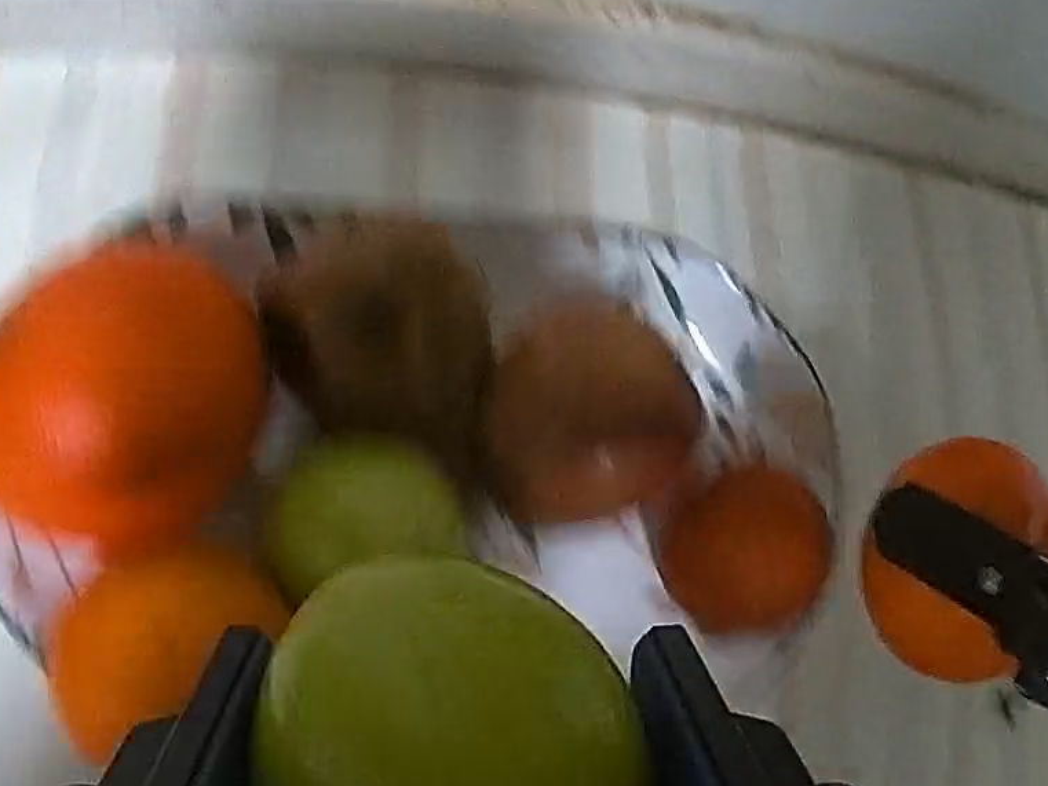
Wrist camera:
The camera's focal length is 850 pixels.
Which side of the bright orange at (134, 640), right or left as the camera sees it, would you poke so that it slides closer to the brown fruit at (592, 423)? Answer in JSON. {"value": "left"}
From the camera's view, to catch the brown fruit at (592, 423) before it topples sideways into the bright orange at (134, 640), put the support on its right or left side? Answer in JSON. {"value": "left"}
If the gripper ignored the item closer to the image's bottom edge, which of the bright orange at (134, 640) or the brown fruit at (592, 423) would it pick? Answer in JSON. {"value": "the brown fruit"}
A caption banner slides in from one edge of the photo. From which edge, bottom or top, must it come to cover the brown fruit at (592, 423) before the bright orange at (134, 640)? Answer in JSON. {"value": "top"}
